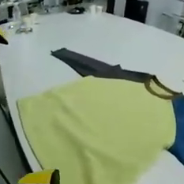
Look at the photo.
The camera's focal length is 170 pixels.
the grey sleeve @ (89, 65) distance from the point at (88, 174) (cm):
43.6
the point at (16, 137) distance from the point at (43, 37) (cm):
73.4
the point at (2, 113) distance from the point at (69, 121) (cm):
20.3
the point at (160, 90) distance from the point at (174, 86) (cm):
7.4
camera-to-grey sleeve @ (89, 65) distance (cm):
63.5
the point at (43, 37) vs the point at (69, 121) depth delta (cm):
56.4
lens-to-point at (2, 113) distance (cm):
42.1
